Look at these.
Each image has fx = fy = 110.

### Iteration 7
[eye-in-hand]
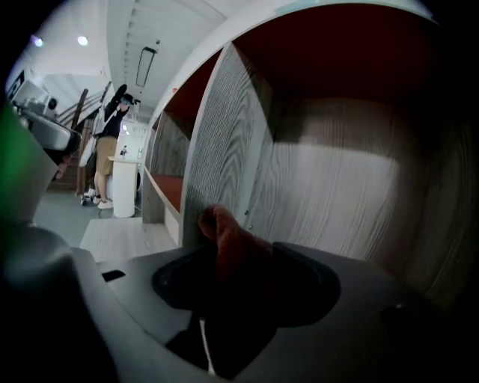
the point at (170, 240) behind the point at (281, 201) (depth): 0.318 meters
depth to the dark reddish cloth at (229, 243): 0.081 meters
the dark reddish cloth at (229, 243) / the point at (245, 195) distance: 0.092 meters

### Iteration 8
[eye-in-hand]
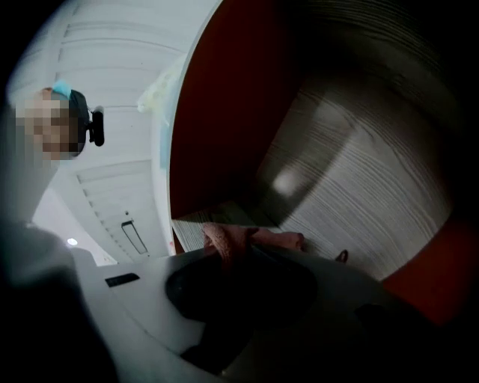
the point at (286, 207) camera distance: 0.165 meters
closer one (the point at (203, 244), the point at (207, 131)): the point at (207, 131)
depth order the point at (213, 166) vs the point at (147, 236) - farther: the point at (147, 236)
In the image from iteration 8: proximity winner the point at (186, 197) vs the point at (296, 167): the point at (186, 197)
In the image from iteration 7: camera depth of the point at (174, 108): 0.259 meters
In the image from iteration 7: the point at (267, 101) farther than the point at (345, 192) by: 0.029 meters
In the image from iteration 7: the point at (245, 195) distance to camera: 0.166 meters
